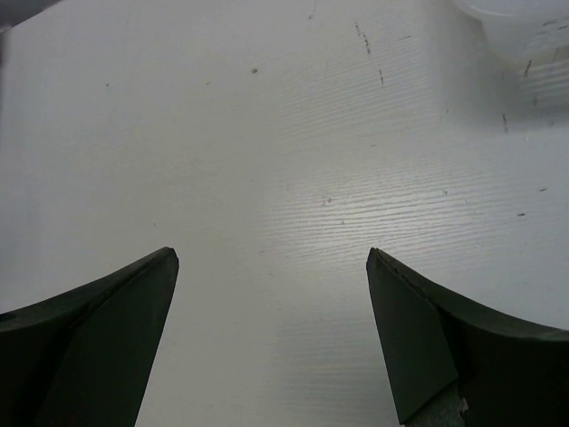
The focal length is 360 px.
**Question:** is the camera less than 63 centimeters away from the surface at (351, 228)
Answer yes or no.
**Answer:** Yes.

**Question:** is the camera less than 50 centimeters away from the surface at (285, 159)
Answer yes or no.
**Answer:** Yes.

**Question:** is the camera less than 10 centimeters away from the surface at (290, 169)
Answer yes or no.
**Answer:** No.

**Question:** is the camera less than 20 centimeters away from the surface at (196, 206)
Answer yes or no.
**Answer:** No.

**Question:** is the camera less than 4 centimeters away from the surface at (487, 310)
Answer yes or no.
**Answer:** No.

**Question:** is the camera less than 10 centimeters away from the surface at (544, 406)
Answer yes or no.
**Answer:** Yes.

